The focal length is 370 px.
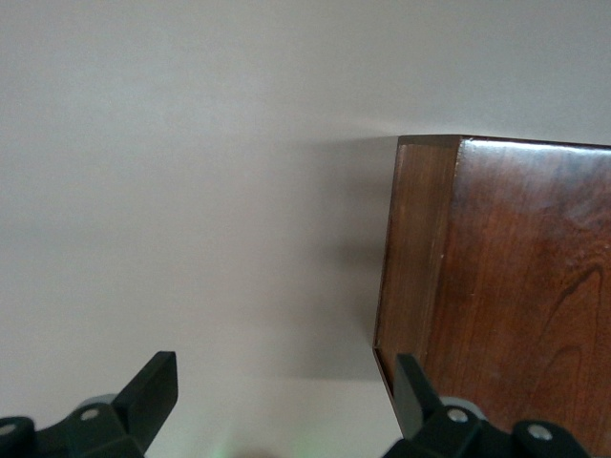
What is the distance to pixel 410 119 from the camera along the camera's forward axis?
52.8 centimetres

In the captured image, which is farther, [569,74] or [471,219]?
[569,74]

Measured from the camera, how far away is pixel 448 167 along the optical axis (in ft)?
1.16

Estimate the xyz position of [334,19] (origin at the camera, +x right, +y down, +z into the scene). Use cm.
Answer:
(3.5, -28.8, 49.5)

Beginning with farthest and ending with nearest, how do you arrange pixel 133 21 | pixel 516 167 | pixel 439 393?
pixel 133 21 > pixel 439 393 > pixel 516 167

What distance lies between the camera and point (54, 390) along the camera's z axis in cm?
62.4

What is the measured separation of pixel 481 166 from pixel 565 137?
1.018ft

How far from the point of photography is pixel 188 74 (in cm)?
50.7

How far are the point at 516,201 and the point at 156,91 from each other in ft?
1.54

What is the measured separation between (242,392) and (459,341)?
0.40m

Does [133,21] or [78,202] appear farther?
[78,202]

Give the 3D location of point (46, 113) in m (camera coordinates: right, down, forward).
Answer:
(-0.368, -0.169, 0.515)

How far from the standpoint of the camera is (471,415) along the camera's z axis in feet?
0.42

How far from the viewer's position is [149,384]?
0.417 feet

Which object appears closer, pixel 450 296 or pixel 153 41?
pixel 450 296

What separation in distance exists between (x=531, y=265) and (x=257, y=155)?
1.216ft

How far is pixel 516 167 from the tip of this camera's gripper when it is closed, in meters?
0.29

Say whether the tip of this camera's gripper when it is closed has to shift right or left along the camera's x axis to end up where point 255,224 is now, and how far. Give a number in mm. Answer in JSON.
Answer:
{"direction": "left", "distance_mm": 70}

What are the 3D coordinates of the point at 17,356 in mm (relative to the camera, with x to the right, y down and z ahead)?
(-481, 204, 607)

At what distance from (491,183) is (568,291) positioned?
5.61 inches

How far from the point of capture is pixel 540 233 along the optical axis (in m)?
0.35

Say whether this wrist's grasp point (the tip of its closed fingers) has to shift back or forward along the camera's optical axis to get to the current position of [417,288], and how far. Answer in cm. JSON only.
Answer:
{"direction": "forward", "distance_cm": 25.4}

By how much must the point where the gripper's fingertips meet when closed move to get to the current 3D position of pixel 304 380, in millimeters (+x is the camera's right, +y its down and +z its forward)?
(3, 188, 464)

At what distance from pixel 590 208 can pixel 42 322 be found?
75.8 centimetres

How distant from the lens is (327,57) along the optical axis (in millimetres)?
506

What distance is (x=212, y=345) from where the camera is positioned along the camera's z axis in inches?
23.97

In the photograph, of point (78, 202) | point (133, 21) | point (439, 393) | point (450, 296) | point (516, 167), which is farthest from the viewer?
point (78, 202)
